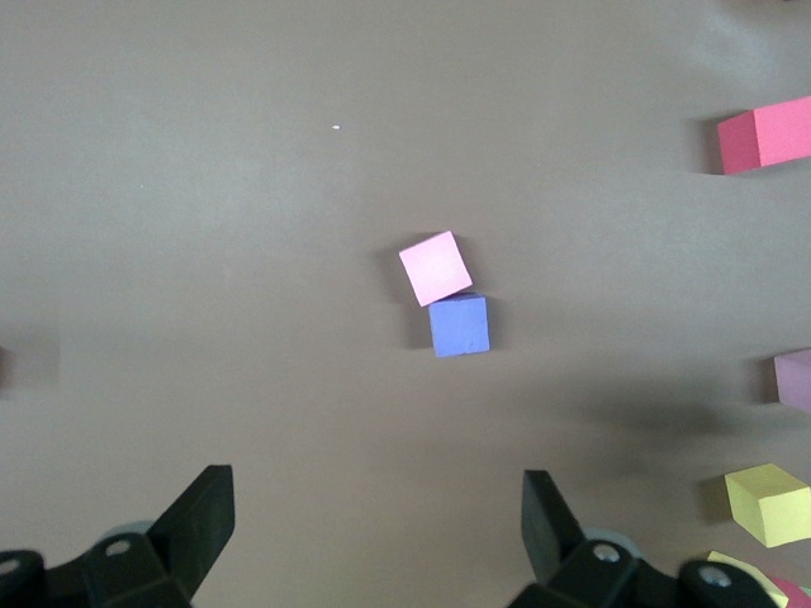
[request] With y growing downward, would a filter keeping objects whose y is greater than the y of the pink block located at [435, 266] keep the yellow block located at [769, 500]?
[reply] yes
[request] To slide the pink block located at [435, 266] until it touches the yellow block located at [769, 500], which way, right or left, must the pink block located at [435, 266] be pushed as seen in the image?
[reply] right
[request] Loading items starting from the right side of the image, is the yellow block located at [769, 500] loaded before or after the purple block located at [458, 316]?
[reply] before
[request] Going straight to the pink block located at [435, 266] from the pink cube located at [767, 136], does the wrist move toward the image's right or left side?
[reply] left
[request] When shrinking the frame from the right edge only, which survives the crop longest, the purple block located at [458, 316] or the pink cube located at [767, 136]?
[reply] the purple block
